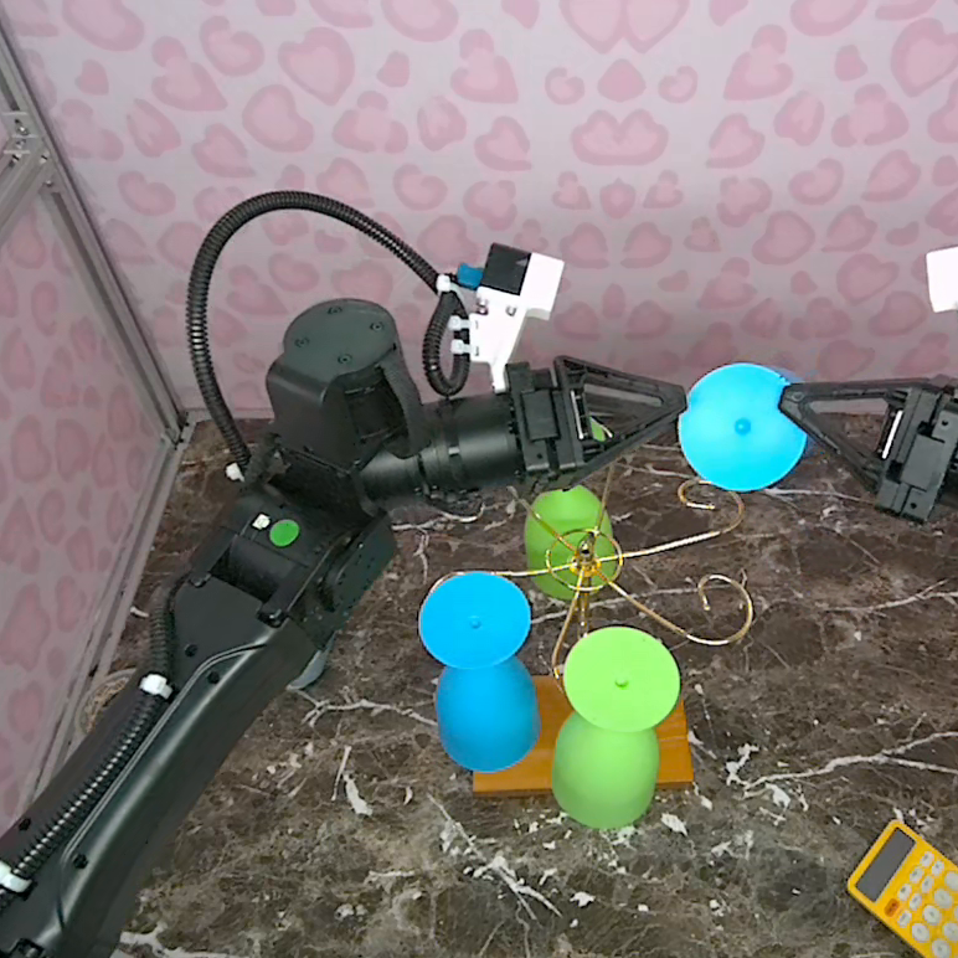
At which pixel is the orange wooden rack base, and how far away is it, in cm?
(674, 746), 91.8 cm
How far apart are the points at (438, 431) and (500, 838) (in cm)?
50.9
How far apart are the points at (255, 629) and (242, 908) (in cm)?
51.8
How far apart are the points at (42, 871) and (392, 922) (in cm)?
49.0
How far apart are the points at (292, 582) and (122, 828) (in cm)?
13.1
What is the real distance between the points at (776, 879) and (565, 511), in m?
0.399
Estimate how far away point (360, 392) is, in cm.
45.9
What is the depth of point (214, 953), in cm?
81.8
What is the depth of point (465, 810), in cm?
89.7
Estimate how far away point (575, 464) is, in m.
0.505
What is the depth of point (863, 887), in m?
0.833
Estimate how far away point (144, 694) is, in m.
0.429
